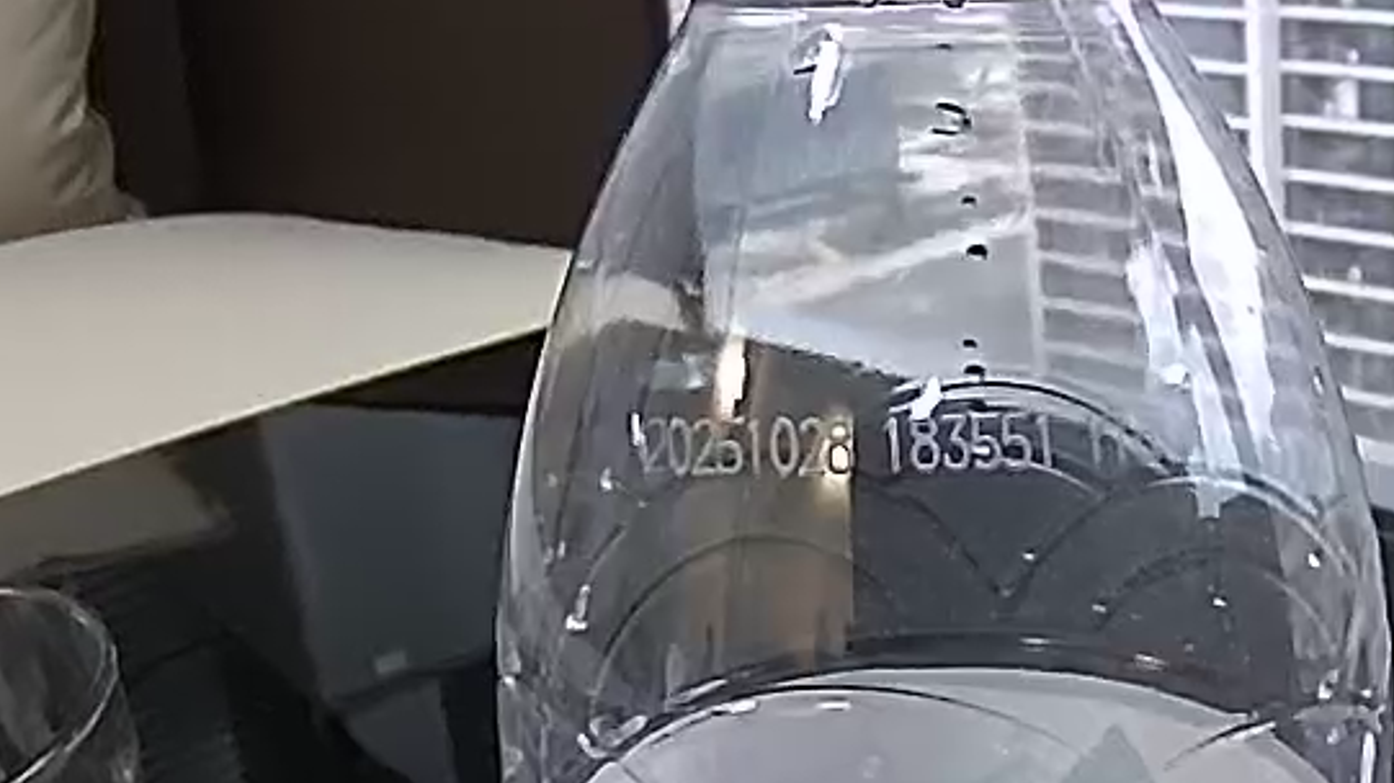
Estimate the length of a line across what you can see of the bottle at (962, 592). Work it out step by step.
Real size: about 4.8 cm
Edge pixels: (506, 592), (1379, 592)
Size in the image = 1379 - 506 = 873 px
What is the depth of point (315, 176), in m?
1.288
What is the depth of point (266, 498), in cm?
52.4
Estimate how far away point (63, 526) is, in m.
0.523
